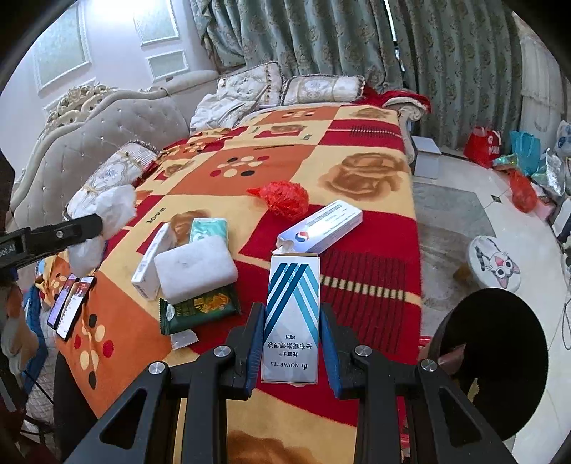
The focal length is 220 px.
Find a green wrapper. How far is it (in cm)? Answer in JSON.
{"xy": [200, 310], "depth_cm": 22.1}
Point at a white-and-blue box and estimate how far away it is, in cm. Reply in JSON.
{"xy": [323, 226], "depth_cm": 27.5}
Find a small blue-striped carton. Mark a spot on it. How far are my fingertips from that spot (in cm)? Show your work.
Where the fingertips would meet: at (289, 314), depth ≈ 12.9 cm
Small blue-striped carton: at (292, 314), depth ≈ 10.8 cm
Forward = object depth - fingertip depth = 10.8 - 12.9 = -2.1 cm
Right of the fingertips ≈ 0.1 cm
Down from the fingertips ≈ -0.6 cm
Total distance = sqrt(forward^2 + right^2 + down^2) = sqrt((-2.1)^2 + 0.1^2 + (-0.6)^2) = 2.2 cm
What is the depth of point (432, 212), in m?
0.951
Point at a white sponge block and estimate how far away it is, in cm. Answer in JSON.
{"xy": [196, 268], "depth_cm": 23.2}
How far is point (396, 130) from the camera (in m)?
0.558
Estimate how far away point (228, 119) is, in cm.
138.4
